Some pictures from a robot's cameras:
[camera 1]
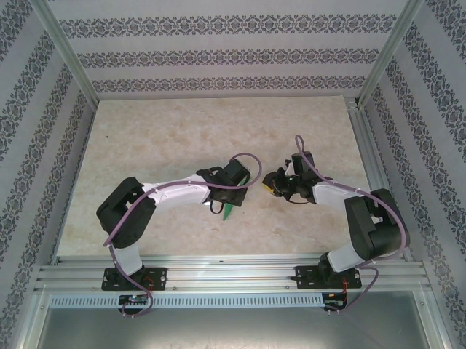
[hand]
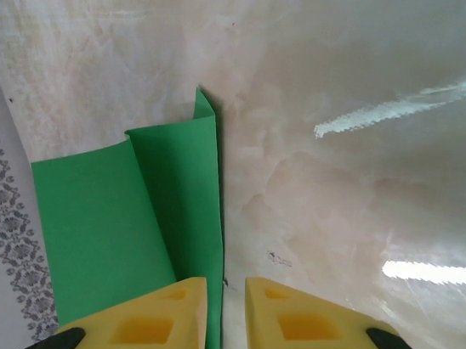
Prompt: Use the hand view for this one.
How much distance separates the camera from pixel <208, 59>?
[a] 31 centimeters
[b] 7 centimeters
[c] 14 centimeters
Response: [c] 14 centimeters

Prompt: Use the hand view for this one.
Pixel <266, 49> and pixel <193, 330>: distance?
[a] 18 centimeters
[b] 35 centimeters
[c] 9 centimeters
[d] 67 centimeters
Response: [c] 9 centimeters

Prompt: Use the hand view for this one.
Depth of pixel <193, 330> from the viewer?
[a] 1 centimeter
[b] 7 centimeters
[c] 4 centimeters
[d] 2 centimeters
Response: [b] 7 centimeters

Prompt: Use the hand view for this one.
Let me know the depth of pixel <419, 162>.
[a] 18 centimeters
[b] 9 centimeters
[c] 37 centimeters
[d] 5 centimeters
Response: [b] 9 centimeters

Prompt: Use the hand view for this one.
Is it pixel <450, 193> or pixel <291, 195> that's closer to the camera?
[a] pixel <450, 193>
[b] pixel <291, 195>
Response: [a] pixel <450, 193>

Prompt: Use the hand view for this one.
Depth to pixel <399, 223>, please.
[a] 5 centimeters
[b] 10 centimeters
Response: [b] 10 centimeters

